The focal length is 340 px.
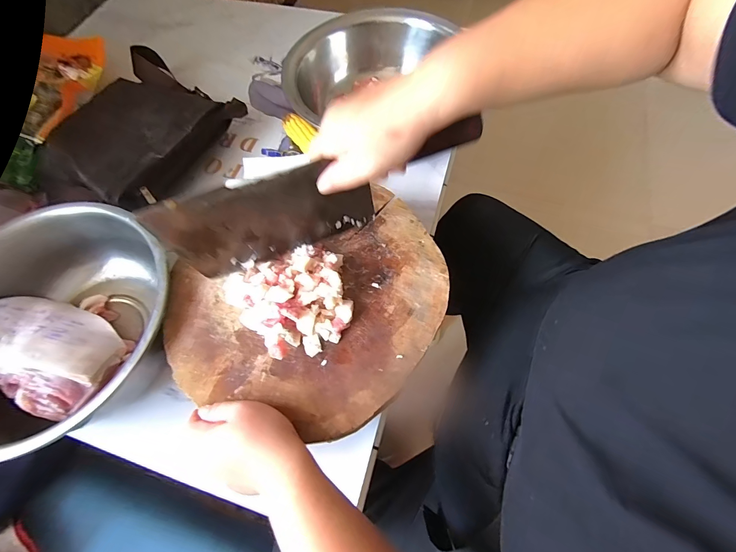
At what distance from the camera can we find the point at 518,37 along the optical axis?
0.24 m

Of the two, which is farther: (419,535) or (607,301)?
(419,535)

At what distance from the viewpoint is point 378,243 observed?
40.3cm

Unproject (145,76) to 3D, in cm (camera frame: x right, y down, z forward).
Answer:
(-40.7, -36.4, 62.5)

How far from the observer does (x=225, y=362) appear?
0.35 m

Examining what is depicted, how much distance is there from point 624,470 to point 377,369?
0.21 meters

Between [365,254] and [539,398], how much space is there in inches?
9.28

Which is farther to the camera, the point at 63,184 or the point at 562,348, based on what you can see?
the point at 63,184

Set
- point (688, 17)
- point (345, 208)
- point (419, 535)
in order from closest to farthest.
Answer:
point (688, 17) < point (345, 208) < point (419, 535)

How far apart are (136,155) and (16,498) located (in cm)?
51.4

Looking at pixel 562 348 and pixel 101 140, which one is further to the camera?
pixel 101 140

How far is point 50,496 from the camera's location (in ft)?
1.65

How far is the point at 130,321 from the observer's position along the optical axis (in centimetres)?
47.8

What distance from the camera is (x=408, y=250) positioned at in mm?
396

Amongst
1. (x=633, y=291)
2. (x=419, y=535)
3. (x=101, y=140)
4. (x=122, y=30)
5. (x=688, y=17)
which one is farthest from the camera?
(x=122, y=30)

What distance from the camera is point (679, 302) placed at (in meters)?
0.17

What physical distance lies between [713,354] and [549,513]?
0.11 m

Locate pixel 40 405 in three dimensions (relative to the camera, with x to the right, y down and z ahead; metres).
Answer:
(-0.344, 0.135, 0.359)

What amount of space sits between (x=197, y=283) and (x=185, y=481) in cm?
22.3

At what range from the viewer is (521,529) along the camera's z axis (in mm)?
192

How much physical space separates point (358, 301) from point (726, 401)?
0.28 metres

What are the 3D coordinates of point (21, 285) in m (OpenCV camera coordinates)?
(-0.455, 0.013, 0.449)

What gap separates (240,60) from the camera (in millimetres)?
713
